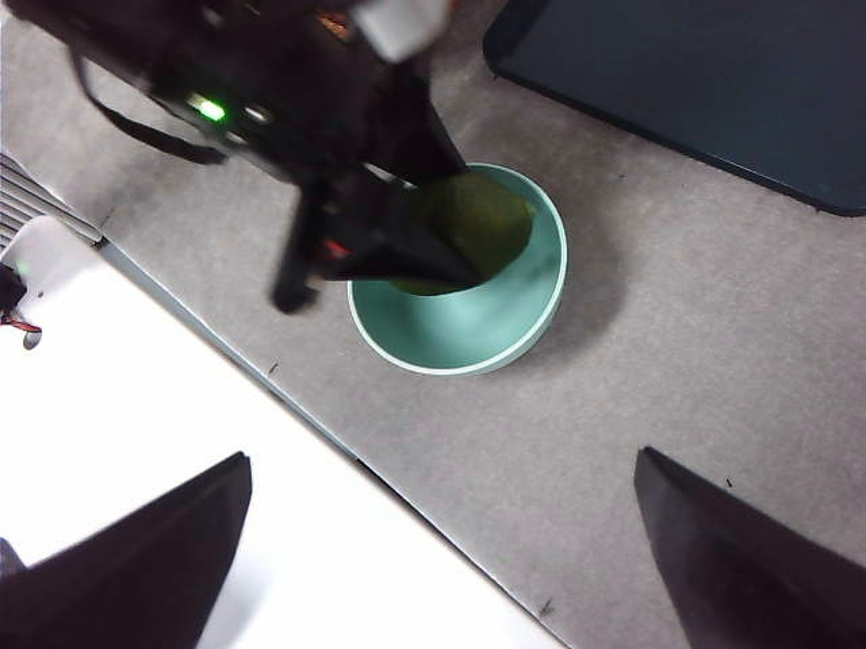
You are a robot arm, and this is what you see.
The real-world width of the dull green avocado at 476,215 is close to 5.3 centimeters.
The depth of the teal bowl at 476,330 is 35.4 centimeters.
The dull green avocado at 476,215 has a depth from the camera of 28.0 centimeters.
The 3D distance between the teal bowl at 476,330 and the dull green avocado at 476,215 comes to 9.2 centimeters.
